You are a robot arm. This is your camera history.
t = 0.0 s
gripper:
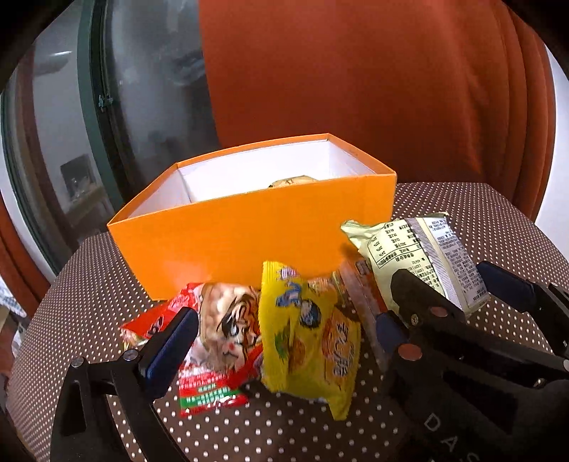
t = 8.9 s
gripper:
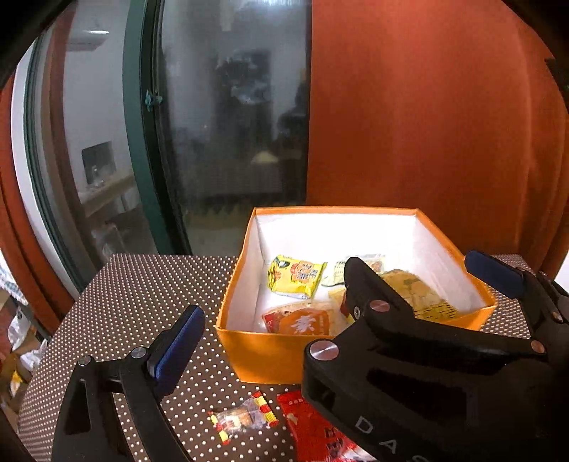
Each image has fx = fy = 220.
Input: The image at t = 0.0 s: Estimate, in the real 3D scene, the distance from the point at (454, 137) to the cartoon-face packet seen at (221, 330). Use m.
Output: 0.578 m
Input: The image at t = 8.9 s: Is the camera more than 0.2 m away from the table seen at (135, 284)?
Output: yes
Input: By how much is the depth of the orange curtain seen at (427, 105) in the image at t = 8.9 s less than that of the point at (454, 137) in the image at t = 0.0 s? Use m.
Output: 0.105 m
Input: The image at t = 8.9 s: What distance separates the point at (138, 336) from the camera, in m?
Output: 0.283 m
